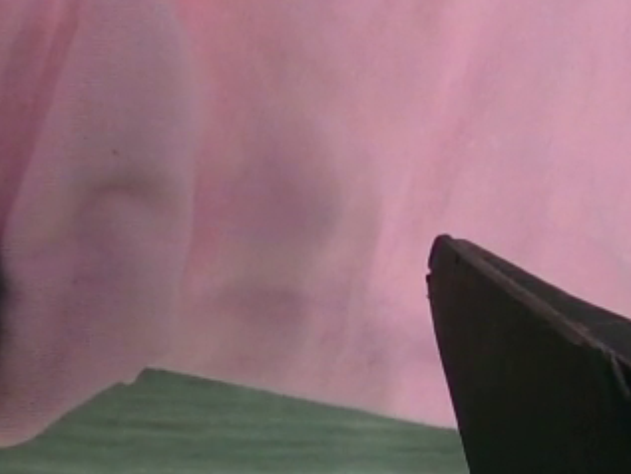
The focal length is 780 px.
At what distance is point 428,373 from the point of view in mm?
195

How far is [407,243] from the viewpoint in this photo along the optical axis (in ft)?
0.61

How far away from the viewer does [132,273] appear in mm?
152

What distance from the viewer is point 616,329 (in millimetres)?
105

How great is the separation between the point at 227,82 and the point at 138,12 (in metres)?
0.03

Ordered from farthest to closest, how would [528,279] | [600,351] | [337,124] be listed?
[337,124] > [528,279] > [600,351]

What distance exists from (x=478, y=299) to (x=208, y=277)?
6.2 cm

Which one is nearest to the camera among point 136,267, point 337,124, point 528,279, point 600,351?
point 600,351

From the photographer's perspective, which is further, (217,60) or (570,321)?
(217,60)

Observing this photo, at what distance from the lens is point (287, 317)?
17.6cm

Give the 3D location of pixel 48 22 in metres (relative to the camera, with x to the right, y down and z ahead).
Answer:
(-0.051, -0.041, 0.142)

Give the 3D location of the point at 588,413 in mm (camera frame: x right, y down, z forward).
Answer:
(30, 20, 94)

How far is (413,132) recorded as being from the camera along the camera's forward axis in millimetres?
183

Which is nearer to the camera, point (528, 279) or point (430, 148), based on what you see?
point (528, 279)

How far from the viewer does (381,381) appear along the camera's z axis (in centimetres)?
18.9

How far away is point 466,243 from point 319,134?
0.04 m

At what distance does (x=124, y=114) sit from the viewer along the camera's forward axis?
0.14 meters

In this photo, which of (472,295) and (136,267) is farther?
(136,267)

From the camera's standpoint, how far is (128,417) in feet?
0.54

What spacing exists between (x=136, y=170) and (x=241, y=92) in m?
0.03

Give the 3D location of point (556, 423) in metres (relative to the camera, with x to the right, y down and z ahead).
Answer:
(0.029, 0.023, 0.102)

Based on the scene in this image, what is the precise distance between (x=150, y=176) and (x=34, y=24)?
0.04 metres
